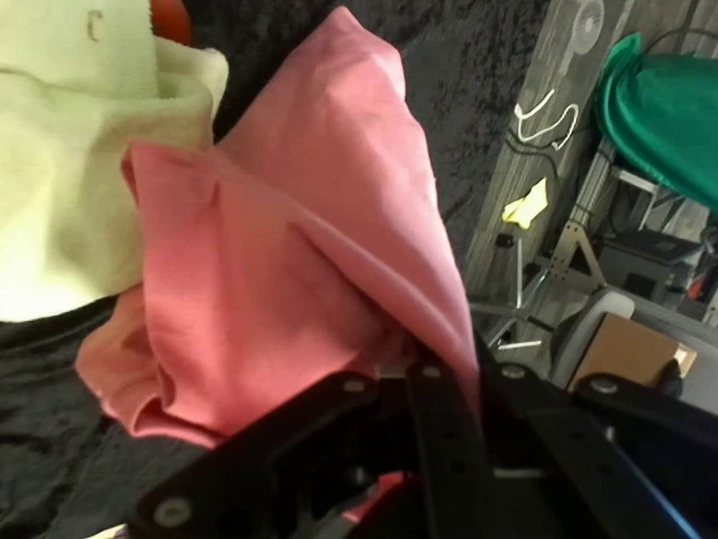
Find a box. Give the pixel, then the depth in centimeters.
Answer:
(631, 355), 194.7 centimeters

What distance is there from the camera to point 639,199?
10.242 ft

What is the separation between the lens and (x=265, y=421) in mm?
107

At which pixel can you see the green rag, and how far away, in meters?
(32, 172), 0.237 meters

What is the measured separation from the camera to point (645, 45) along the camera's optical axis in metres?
2.901

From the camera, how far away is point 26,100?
0.227 meters

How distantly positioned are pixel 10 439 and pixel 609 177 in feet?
10.418

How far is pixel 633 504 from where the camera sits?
79mm

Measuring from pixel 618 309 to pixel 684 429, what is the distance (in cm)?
218.7

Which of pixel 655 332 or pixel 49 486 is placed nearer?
pixel 49 486

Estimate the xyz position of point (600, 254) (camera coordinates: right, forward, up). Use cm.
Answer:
(120.6, 279.3, 7.7)

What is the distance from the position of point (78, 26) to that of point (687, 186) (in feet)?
9.045

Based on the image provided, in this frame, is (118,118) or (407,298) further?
(118,118)

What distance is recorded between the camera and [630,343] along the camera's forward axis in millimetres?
1957

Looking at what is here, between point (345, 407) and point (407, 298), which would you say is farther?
point (407, 298)

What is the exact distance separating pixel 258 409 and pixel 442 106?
44.3cm

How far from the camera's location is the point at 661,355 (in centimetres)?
186.4

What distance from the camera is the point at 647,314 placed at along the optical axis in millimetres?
2061

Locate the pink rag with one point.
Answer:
[287,299]

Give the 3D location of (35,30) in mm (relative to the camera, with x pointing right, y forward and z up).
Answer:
(-135, 225, 100)

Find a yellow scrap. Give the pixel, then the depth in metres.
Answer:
(528, 206), 2.722 metres
